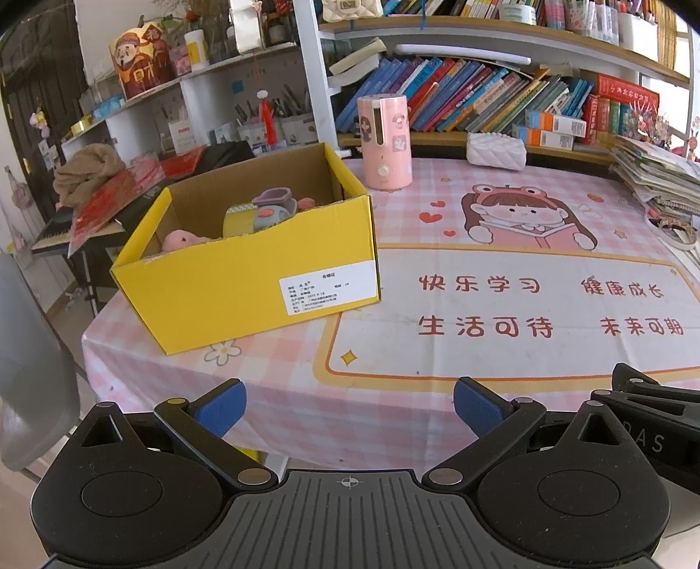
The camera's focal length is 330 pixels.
- Give a pixel on the yellow cardboard box, and its distance along the optical axis in m.
= <245, 280>, 0.277 metres
- What distance separates point <556, 306> from point <394, 314>? Use m. Digits only.
= 0.176
- Locate a pink cylinder appliance and estimate the distance from the camera (m).
= <385, 142>, 0.481 metres
- How far do you reckon point <79, 249> is from point <302, 310>? Use m. Digits only.
= 0.775
